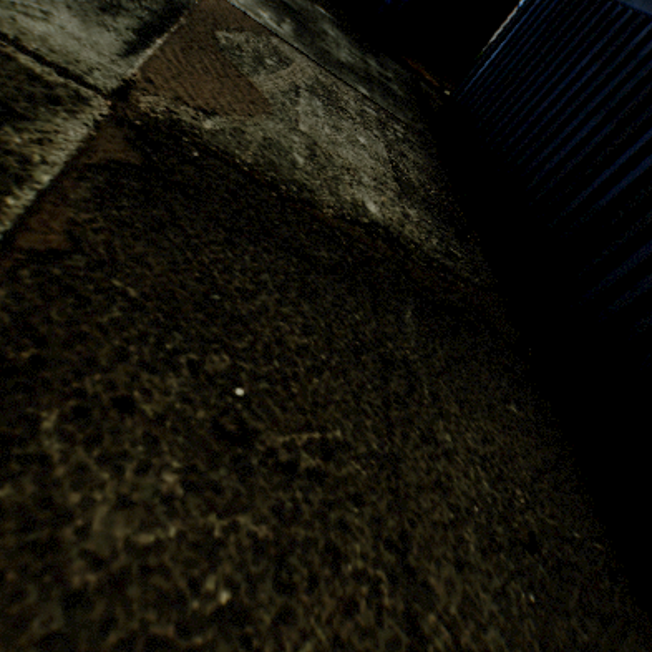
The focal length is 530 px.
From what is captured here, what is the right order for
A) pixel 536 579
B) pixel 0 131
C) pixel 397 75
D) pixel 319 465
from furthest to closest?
pixel 397 75 > pixel 536 579 > pixel 0 131 > pixel 319 465

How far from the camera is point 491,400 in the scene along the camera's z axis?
401 centimetres

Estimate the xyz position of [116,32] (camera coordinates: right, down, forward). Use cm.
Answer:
(-181, -255, 439)

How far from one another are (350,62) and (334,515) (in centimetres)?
834

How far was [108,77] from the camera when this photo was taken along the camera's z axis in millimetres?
3824

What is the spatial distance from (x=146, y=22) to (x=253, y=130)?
1.59 m

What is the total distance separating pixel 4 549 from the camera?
1.65 m

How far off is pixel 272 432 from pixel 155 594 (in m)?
0.90

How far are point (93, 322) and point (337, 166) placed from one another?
3544 millimetres

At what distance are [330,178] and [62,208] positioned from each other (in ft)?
9.28

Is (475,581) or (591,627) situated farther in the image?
(591,627)

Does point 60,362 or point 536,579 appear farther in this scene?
point 536,579

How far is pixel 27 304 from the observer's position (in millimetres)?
2225

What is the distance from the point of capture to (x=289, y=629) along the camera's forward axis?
203cm

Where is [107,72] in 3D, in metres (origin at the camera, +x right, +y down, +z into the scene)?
(-1.66, -1.93, 3.86)

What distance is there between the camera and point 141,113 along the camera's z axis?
12.3 ft

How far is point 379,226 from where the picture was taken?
4913mm

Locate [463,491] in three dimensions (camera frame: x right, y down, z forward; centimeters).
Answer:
(79, 94, 313)

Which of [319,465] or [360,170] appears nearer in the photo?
[319,465]

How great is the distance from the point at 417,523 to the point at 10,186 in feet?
8.68

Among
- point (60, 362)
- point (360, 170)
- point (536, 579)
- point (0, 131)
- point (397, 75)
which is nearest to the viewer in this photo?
point (60, 362)

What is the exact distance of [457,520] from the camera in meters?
2.94

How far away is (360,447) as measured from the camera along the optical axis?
287 centimetres
